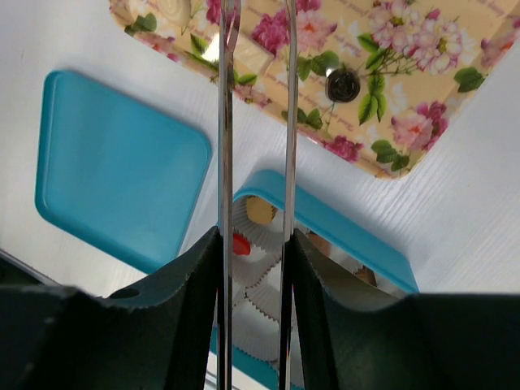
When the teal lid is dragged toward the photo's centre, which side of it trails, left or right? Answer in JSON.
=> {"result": "left"}
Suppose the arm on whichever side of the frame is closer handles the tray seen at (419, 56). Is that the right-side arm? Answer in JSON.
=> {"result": "yes"}
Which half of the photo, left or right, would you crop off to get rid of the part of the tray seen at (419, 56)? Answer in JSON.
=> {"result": "right"}
